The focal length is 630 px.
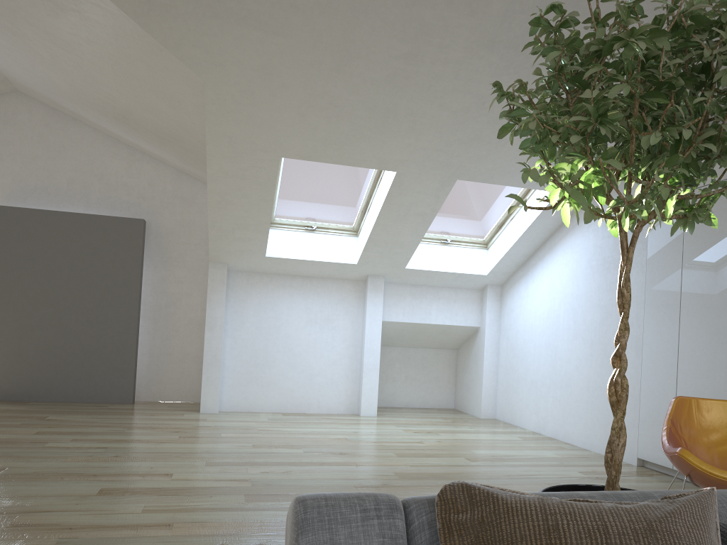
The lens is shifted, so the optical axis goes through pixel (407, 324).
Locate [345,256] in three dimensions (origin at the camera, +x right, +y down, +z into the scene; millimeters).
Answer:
(-721, -797, 7360)

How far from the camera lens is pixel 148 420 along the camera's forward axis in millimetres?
6375

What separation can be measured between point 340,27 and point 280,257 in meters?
3.34

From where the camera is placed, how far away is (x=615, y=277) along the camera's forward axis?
19.0 ft

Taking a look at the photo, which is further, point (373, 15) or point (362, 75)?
point (362, 75)

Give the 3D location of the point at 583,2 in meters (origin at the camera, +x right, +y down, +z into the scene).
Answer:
(1.16, -2.11, 4.12)

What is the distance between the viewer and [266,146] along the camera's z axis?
210 inches

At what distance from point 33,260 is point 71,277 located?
44 cm

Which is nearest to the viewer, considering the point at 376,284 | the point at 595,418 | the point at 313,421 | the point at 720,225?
the point at 720,225

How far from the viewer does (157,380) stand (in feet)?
26.1

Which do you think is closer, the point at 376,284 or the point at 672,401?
the point at 672,401

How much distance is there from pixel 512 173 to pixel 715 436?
308cm

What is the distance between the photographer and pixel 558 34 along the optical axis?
1.78 m

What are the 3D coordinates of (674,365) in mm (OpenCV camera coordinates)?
(2101, 318, 4959)

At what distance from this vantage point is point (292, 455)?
16.4ft

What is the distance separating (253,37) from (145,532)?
320 cm

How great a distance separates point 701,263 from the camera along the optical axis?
4.74 meters

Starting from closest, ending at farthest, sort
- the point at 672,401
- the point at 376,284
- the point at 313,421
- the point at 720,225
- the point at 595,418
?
the point at 672,401 < the point at 720,225 < the point at 595,418 < the point at 313,421 < the point at 376,284

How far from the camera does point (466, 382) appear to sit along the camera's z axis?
8621mm

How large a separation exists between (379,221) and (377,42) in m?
2.34

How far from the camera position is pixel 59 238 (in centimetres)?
739

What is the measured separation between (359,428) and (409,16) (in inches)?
157

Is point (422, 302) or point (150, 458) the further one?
point (422, 302)
